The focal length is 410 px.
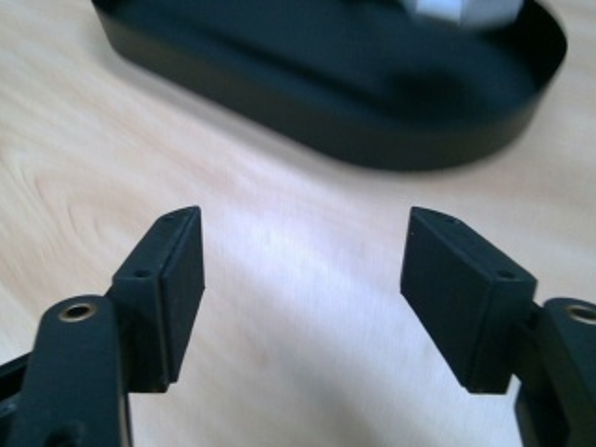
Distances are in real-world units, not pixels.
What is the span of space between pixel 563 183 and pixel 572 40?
0.401 ft

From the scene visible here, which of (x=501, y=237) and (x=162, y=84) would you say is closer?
(x=501, y=237)

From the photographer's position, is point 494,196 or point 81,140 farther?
point 81,140

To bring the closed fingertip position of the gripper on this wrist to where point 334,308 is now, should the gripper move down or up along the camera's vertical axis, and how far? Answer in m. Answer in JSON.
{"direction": "down", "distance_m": 0.024}

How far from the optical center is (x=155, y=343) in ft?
0.239

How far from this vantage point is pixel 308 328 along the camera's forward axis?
15.3 centimetres

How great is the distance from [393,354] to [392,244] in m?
0.047

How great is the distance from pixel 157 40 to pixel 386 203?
0.507ft

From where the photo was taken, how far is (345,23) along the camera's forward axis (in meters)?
0.270

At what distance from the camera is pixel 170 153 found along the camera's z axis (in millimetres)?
209

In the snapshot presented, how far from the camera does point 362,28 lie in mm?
266

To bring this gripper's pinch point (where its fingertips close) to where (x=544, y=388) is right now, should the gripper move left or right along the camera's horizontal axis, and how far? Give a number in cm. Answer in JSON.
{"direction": "right", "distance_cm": 4.0}

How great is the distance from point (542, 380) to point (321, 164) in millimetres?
145

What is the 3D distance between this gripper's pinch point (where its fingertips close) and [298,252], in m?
0.060

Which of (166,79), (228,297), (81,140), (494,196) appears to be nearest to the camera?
(228,297)

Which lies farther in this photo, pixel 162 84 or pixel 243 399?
pixel 162 84

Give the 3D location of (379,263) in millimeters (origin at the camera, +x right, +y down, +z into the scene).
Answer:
(33, 16, 169)

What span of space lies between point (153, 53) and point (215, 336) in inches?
6.73

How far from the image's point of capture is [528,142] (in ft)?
0.679

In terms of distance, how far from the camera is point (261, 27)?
27.0 centimetres

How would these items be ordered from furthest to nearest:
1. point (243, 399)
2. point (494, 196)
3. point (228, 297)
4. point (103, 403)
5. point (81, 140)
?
point (81, 140) → point (494, 196) → point (228, 297) → point (243, 399) → point (103, 403)

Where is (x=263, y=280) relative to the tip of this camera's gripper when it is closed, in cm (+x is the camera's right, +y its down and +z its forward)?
(-1.5, 1.5, 5.2)

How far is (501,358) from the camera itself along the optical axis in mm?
80

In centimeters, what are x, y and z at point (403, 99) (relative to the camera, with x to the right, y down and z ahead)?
(5.7, -6.8, 22.5)

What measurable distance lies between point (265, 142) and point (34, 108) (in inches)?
5.80

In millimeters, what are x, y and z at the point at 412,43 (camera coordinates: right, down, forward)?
(71, -112, 256)

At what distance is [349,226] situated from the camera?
0.180 meters
